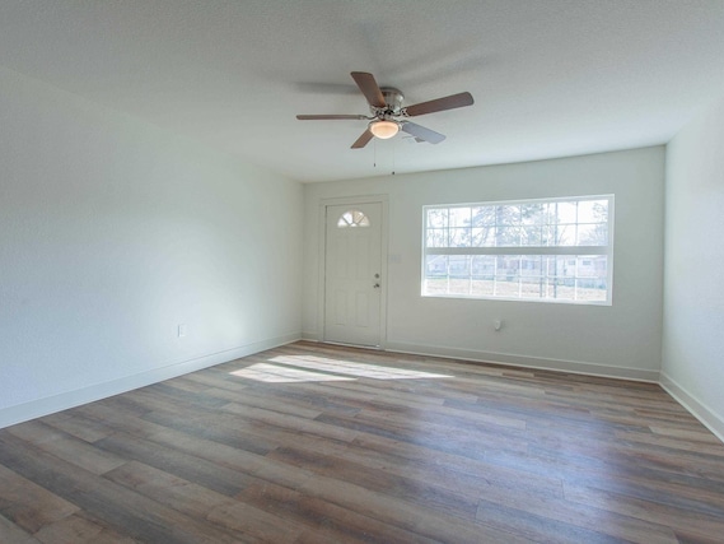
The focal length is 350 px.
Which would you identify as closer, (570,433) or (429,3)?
(429,3)

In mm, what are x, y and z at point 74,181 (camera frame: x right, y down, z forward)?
(-2236, -703, 2730)

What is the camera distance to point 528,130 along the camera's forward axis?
3.13 metres

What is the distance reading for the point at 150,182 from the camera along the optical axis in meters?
3.27

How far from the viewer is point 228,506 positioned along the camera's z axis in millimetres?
1639

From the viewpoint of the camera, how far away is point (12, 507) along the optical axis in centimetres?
163

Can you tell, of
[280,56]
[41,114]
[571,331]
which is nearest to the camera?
[280,56]

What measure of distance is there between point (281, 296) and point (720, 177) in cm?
458

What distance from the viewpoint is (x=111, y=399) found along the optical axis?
291 cm

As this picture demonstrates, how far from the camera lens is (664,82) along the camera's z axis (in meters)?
2.30

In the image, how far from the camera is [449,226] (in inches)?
178

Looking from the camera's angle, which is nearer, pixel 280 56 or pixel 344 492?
pixel 344 492

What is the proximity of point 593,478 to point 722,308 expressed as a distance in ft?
5.26

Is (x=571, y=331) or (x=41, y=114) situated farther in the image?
(x=571, y=331)

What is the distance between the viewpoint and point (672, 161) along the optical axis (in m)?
3.28

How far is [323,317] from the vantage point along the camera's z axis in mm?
5257

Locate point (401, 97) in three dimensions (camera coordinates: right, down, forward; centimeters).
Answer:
(28, -123, 247)

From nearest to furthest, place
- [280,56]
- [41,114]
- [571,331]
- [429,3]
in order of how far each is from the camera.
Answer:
1. [429,3]
2. [280,56]
3. [41,114]
4. [571,331]

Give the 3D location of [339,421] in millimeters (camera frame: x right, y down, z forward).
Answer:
(-167, 1087, 2552)

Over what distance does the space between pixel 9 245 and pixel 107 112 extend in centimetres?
128

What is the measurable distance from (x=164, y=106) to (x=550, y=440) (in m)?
3.79

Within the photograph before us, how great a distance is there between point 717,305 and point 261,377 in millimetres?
3779

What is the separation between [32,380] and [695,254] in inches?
203
